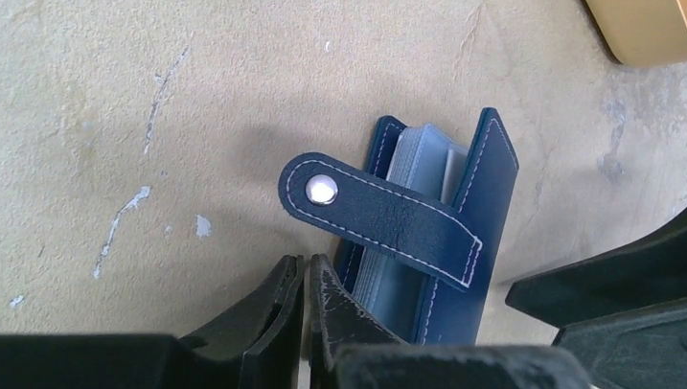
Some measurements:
(1) Estimate how far the spot at (245,93) lies from the spot at (221,231) in the physical scene. Report lengths in cm.
Solution: around 4.8 cm
(2) Of the spot at (427,14) and the spot at (160,249), which sits deeper in the scene?
Solution: the spot at (427,14)
(3) Please identify which of the spot at (92,240) and the spot at (221,231) is nearest the camera.
Solution: the spot at (92,240)
(4) the depth at the spot at (245,93)? Report lengths in cm.
Solution: around 14.0 cm
